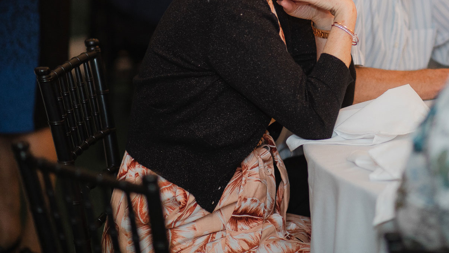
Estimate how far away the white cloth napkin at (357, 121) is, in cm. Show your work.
Edges: (291, 149), (419, 97)
Real size ≈ 22.5 cm
Apparent size = sqrt((419 - 291)^2 + (149 - 97)^2) = 138 px
Focal length ≈ 2220 px
Distance = focal length * real size / apparent size = 2220 * 22.5 / 138 = 362.0 cm
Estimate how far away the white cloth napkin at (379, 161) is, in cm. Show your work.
Edges: (348, 159), (411, 140)
Real size ≈ 10.3 cm
Apparent size = sqrt((411 - 348)^2 + (159 - 140)^2) = 66 px
Distance = focal length * real size / apparent size = 2220 * 10.3 / 66 = 346.5 cm
